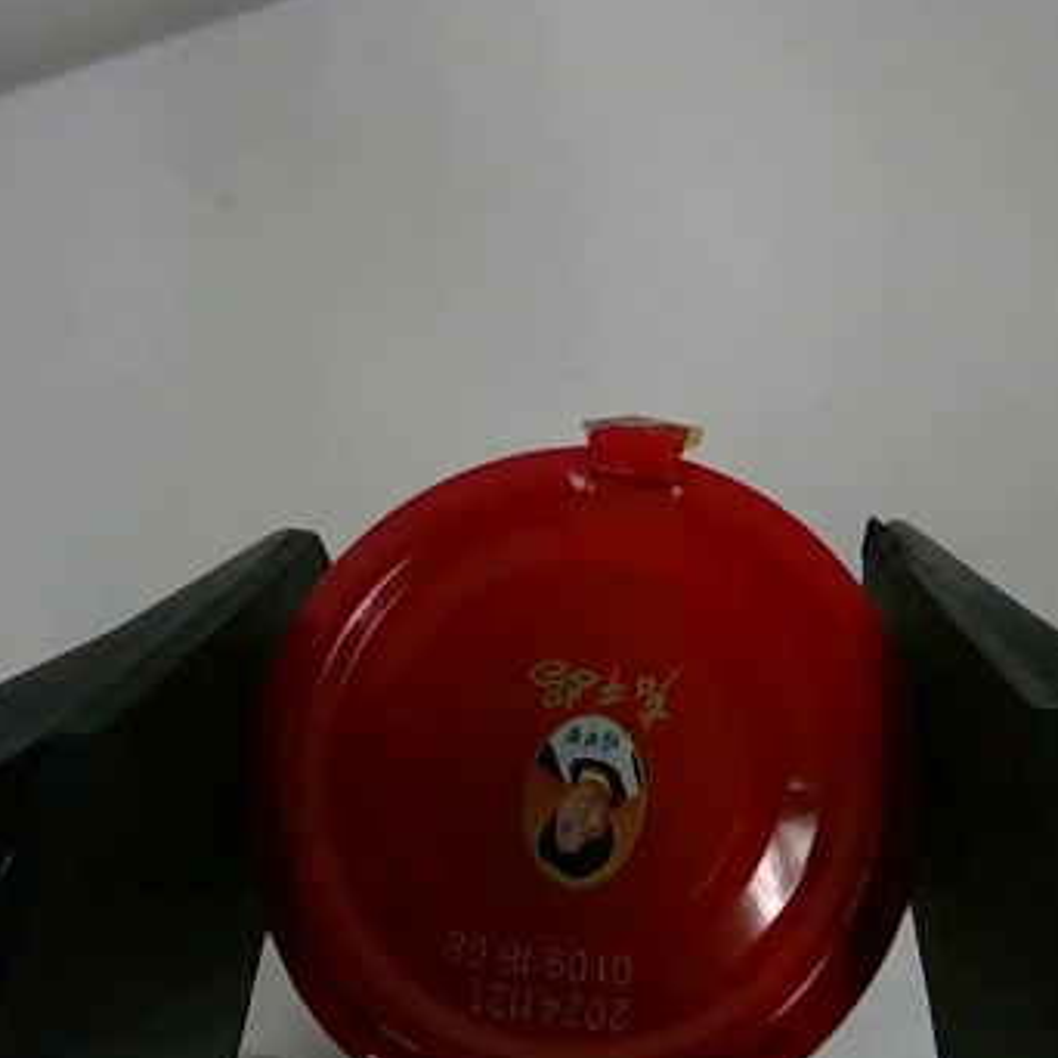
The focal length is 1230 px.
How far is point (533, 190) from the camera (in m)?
0.404
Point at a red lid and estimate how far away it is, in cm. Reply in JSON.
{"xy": [589, 756], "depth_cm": 11.5}
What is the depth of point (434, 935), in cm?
10.9
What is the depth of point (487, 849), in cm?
11.1
